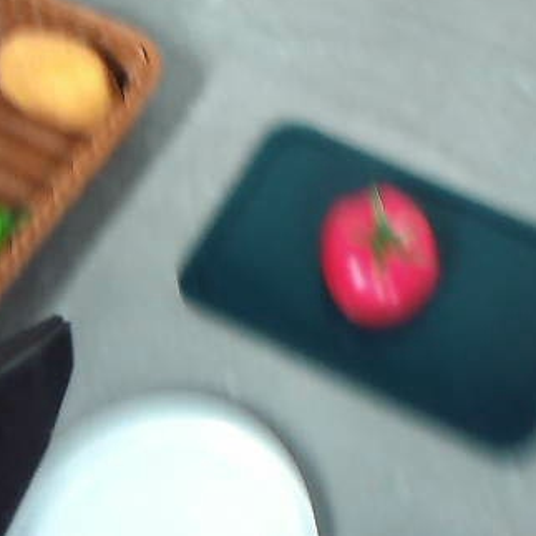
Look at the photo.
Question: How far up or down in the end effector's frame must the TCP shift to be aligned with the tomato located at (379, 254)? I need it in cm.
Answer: Down 15.0 cm.

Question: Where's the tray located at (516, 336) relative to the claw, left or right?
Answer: Right.

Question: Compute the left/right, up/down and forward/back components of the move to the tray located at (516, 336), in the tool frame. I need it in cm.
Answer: Right 11.5 cm, down 22.3 cm and forward 32.5 cm.

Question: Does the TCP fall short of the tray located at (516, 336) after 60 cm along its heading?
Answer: No.

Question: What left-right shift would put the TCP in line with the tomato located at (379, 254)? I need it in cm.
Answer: Right 2.0 cm.

